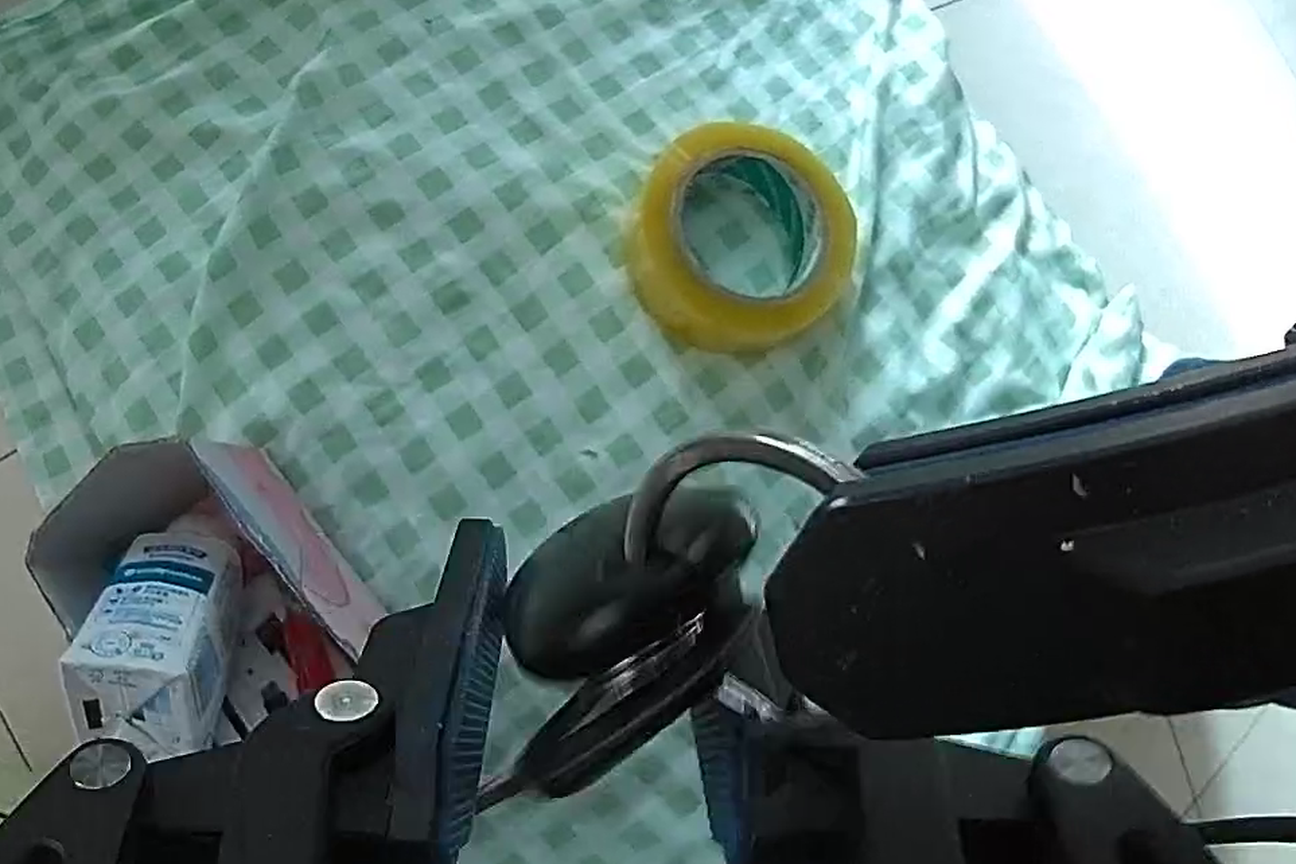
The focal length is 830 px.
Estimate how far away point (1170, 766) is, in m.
0.41
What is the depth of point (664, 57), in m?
0.48
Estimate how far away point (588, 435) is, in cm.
41.3
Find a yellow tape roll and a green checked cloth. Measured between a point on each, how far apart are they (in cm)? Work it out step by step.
Yellow tape roll: at (758, 162), depth ≈ 42.6 cm
Green checked cloth: at (302, 181), depth ≈ 41.7 cm
Gap in the image plane ≈ 24.1 cm
Depth gap = 42.6 - 41.7 = 0.9 cm
Distance = √(gap in the image plane² + depth gap²) = √(24.1² + 0.9²) = 24.1 cm
